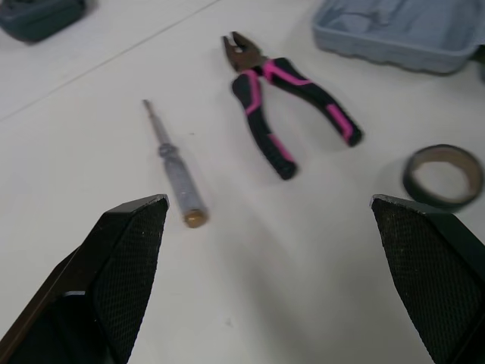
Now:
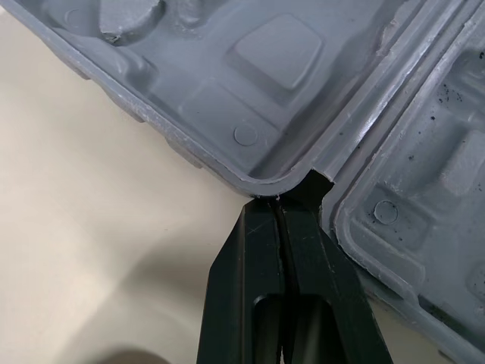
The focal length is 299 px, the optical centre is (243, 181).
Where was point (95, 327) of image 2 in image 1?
[429, 136]
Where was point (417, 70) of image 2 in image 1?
out of view
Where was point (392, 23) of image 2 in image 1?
out of view
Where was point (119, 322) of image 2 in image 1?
[441, 136]
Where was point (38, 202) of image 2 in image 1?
[393, 88]
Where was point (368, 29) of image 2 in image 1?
out of view
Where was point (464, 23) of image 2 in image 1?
out of view
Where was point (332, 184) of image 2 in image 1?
out of view
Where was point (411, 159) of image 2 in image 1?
out of view
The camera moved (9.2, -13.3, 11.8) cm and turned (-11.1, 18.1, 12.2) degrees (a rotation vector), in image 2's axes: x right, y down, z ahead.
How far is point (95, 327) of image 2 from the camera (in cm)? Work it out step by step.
Match in image 1: (429, 136)
Lens distortion: small
With the camera's turn undone = (429, 136) rotated by (11.1, -18.1, -12.2) degrees = (305, 57)
Shift in y = 57 - 327 = -270 px
Pixels from centre = 57 - 181 = -124 px
Depth = (focal length * move down - pixels from centre * move ahead) / shift = (299 * (-13.3) - (-124) * 11.8) / (-270) = (-3976.7 - (-1463.2)) / (-270) = -2513.5 / (-270) = 9.3 cm
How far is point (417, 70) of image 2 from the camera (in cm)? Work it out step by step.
Match in image 1: out of view, so can't triangulate
Depth ≈ 9.8 cm
